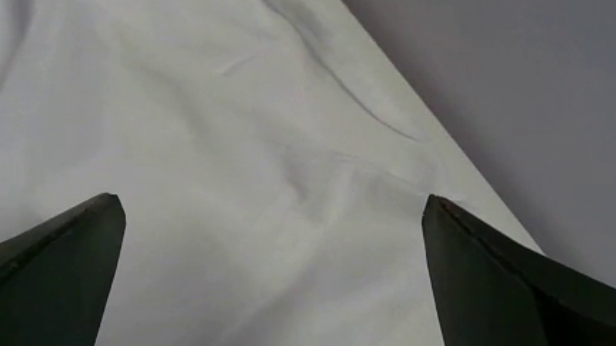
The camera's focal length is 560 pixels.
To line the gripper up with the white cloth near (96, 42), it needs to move 2.7 in left.
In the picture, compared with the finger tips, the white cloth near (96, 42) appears higher.
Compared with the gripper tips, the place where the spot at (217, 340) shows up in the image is lower.
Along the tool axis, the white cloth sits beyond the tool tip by 3.1 in.
